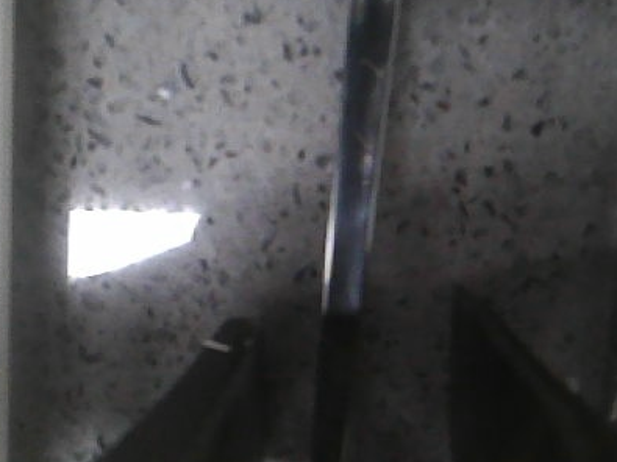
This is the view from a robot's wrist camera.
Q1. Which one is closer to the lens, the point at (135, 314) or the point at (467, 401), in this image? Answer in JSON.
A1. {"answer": "point at (467, 401)"}

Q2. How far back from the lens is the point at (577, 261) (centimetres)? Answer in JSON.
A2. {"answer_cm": 12.2}

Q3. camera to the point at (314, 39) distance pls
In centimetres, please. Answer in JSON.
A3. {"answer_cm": 11.6}

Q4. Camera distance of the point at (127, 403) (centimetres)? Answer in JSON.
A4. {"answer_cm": 12.9}

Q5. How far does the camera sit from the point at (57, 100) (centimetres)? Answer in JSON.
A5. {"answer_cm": 11.9}

